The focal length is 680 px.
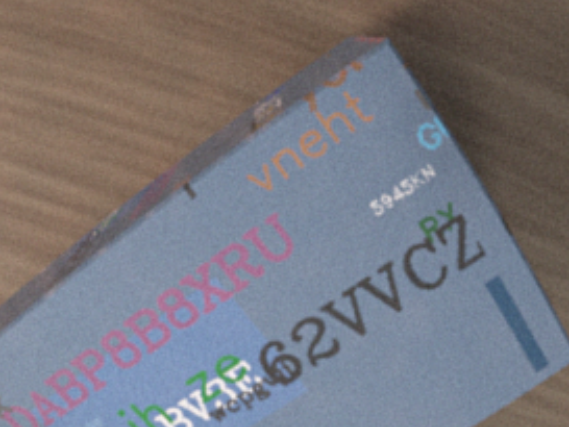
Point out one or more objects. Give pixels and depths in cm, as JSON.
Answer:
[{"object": "box", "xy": [228, 353], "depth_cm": 12.3}]

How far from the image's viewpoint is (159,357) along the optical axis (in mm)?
123

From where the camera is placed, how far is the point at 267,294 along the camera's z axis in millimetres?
120

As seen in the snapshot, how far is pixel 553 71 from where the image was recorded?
0.159 m

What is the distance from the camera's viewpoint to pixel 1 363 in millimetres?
122

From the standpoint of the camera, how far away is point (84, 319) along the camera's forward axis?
0.394 feet
